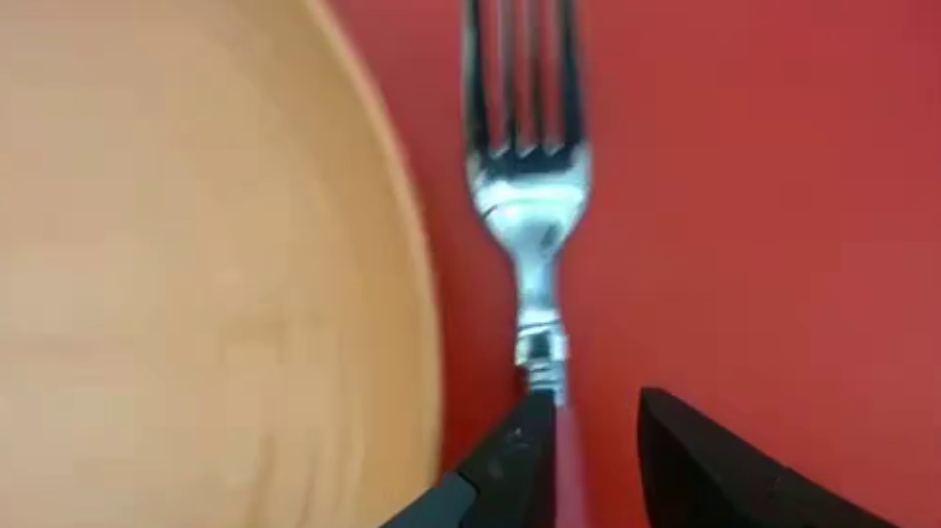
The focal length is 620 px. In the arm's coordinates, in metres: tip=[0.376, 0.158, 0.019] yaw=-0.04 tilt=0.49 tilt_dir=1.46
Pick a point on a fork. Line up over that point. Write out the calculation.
Fork: at (527, 177)
Going straight down, the gripper lands at: (581, 421)
Offset right in the picture ≈ -0.011 m
Offset up in the picture ≈ 0.054 m
Picture right, in the arm's axes = (cos(yaw), sin(yaw)) = (cos(-0.04), sin(-0.04)) = (0.999, -0.040)
Picture up, in the arm's axes = (-sin(yaw), cos(yaw)) = (0.040, 0.999)
Move = offset right * picture right + offset up * picture up = -0.011 * (0.999, -0.040) + 0.054 * (0.040, 0.999) = (-0.009, 0.054) m
Goal = tip + move = (0.376, 0.158) + (-0.009, 0.054) = (0.367, 0.212) m
Length of the move = sqrt((-0.009)^2 + 0.054^2) = 0.055 m
Lined up to begin with (within 0.02 m)? 0.055 >= 0.02, so no
